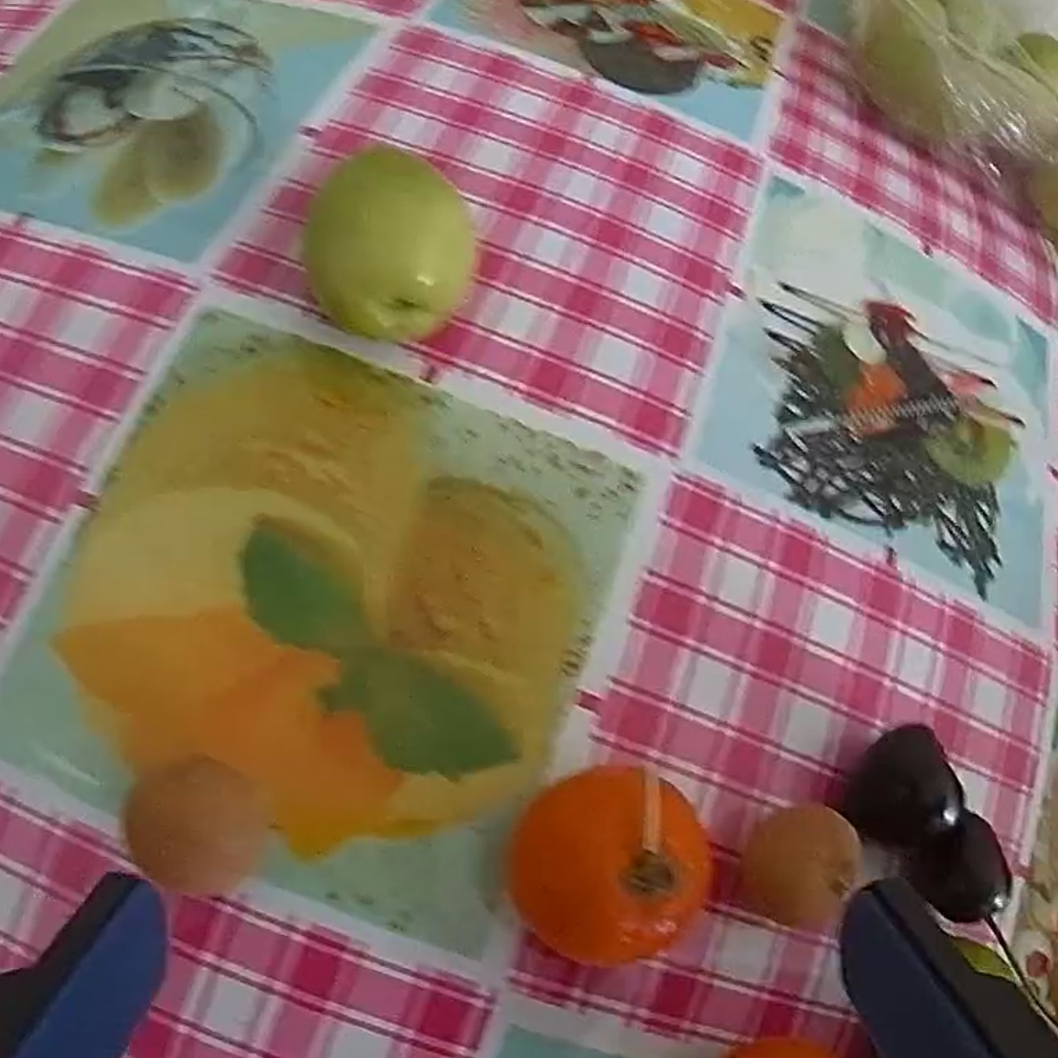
(1) Is the brown kiwi at (193, 821) neither left of the centre nor in the exact middle of the photo?
Solution: no
(2) Looking from the camera, where would a wedge on the brown kiwi at (193, 821) stop it from drifting sideways into the orange at (610, 861), right or left?
Solution: right
